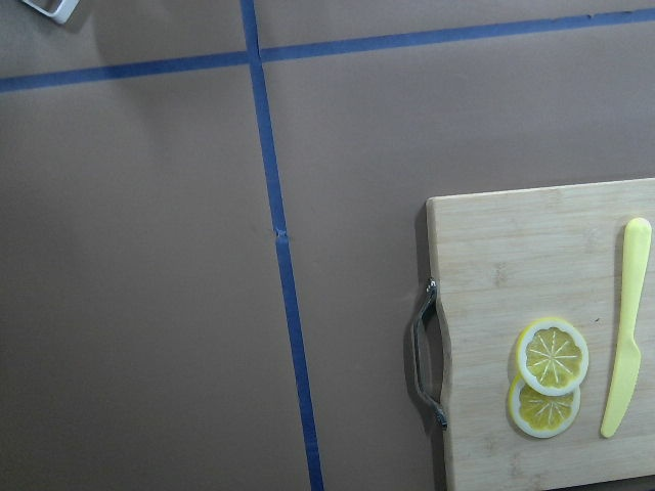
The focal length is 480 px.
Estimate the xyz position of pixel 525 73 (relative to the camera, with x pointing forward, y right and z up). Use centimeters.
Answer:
(37.8, 15.7, 13.9)

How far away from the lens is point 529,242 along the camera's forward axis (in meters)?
0.370

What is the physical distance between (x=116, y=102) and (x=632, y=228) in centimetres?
40.7

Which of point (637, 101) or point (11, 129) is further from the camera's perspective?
point (637, 101)

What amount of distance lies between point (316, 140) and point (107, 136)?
0.156 metres

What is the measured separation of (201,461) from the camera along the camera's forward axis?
0.373m

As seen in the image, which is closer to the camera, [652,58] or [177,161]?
[177,161]

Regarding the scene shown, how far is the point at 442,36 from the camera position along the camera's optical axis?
0.371 metres

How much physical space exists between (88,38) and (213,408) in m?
0.294

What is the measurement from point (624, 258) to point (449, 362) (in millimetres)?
161

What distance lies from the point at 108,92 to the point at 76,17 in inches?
2.31

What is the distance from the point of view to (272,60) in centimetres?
36.2

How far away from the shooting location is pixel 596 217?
0.373 metres

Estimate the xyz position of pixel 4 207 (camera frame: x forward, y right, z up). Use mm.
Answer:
(351, -239, 30)

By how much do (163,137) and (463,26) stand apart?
24.7cm

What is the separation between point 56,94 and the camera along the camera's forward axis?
1.147ft

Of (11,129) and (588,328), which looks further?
(588,328)

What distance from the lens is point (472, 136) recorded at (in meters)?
0.377

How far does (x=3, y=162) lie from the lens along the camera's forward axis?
349 millimetres

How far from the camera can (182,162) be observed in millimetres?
360

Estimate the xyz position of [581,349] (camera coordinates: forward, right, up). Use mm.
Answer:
(374, 199, -80)
